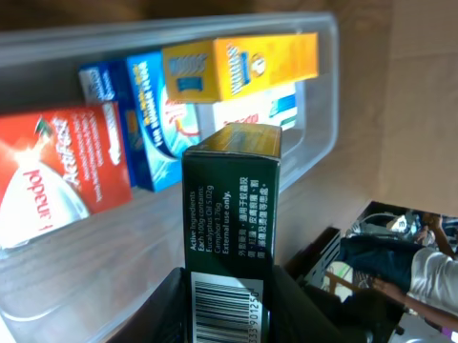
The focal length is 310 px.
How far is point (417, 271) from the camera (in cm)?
165.3
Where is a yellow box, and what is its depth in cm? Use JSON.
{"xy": [219, 70], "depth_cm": 20.0}
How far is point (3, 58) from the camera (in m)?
0.18
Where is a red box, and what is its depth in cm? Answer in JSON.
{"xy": [43, 162], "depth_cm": 17.3}
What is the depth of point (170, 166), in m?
0.25
